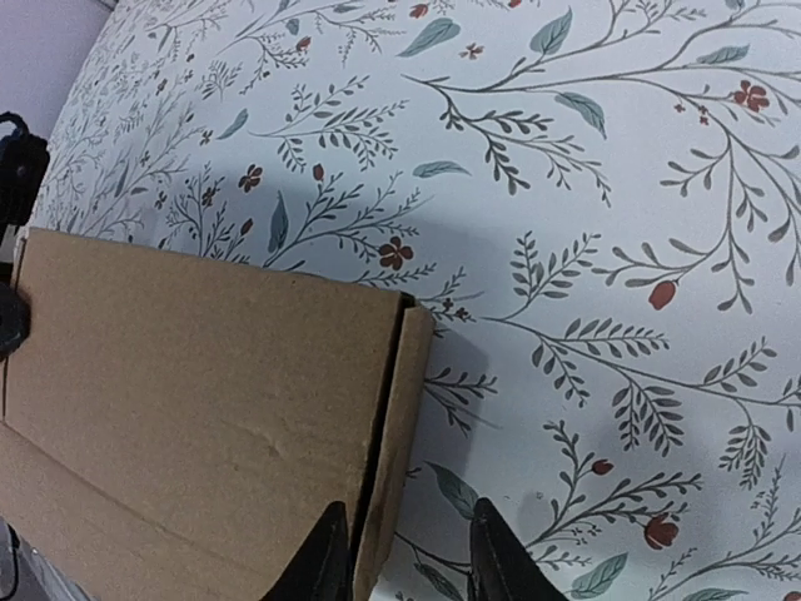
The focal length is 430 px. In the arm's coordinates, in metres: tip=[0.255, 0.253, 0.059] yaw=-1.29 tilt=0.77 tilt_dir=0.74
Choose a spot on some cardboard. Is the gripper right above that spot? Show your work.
Cardboard: at (195, 401)
Going straight down, the gripper lands at: (467, 479)
Error right in the image ≈ -0.069 m
Error up in the image ≈ 0.028 m
Image right, in the arm's axes = (cos(yaw), sin(yaw)) = (cos(-1.29), sin(-1.29)) = (0.277, -0.961)
Image up, in the arm's axes = (-sin(yaw), cos(yaw)) = (0.961, 0.277)
Move = error right × image right + error up × image up = -0.069 × (0.277, -0.961) + 0.028 × (0.961, 0.277) = (0.008, 0.074) m
Goal = tip + move = (0.255, 0.253) + (0.008, 0.074) = (0.263, 0.327) m
Length of the move = √(0.008² + 0.074²) = 0.074 m
Lined up (within 0.02 m)? 0.074 ≥ 0.02, so no
